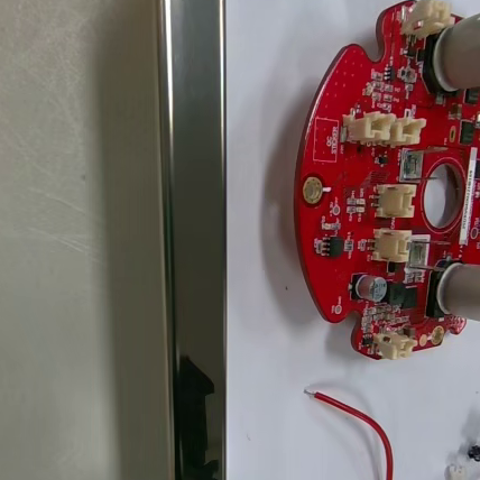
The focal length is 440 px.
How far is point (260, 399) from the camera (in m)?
0.148
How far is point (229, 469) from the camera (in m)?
0.151
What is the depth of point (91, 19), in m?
0.110
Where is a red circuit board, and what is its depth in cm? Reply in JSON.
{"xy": [345, 175], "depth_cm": 12.9}
